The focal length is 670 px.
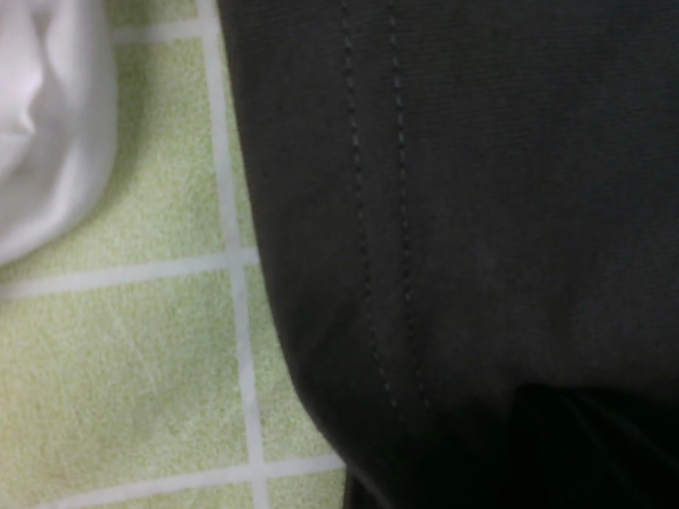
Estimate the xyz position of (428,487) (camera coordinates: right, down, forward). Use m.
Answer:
(0.014, 0.037, 0.108)

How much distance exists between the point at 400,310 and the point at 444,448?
24 millimetres

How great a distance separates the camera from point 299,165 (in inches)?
4.13

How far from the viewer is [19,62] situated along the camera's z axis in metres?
0.085

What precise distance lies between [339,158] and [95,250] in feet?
0.136

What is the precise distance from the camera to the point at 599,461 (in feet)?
0.307

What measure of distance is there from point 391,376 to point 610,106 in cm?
5.5

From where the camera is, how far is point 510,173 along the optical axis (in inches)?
4.25

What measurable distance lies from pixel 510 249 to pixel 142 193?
0.194 feet

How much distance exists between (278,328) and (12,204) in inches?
1.71

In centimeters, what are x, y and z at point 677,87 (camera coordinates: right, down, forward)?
(5.3, -2.6, 11.0)

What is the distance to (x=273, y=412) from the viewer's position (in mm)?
113

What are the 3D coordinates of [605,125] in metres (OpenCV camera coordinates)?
(0.042, -0.020, 0.109)

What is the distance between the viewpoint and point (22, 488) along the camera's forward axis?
106 mm

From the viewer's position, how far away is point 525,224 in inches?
4.29

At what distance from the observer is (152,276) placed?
4.21 inches

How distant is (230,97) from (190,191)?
0.016 meters

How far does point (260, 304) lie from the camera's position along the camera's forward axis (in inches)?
4.35
